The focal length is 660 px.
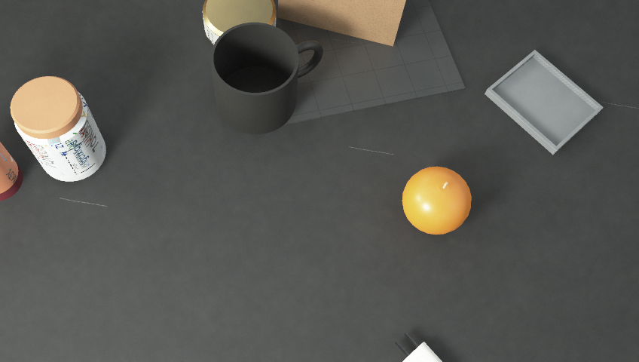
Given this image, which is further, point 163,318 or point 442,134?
point 442,134

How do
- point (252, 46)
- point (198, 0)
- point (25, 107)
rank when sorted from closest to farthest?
point (25, 107), point (252, 46), point (198, 0)

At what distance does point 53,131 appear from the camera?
0.602 metres

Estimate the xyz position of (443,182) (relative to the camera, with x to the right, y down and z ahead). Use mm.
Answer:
(123, 1, 652)

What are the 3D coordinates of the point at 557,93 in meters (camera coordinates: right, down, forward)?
(0.283, -0.104, 0.782)

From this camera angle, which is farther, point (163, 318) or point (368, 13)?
point (368, 13)

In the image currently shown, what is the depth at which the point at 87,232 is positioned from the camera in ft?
2.204

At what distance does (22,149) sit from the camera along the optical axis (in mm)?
706

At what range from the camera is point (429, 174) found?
660mm

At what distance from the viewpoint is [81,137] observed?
63.4 cm

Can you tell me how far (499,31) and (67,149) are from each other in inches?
20.73

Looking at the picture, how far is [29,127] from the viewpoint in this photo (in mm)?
600

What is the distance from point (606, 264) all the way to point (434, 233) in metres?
0.193

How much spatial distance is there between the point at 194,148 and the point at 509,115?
36.3 cm

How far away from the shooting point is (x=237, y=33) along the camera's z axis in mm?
701

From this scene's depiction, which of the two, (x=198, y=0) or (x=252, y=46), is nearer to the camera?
(x=252, y=46)

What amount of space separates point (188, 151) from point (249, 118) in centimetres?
7.9

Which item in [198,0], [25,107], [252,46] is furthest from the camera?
[198,0]

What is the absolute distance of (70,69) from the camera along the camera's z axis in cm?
75.3

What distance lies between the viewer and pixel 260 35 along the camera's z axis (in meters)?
0.713

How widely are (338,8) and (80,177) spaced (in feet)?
1.123

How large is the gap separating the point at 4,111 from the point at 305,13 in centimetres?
35.7

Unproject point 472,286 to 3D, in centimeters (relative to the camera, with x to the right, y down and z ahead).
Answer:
(15.7, 10.9, 67.6)
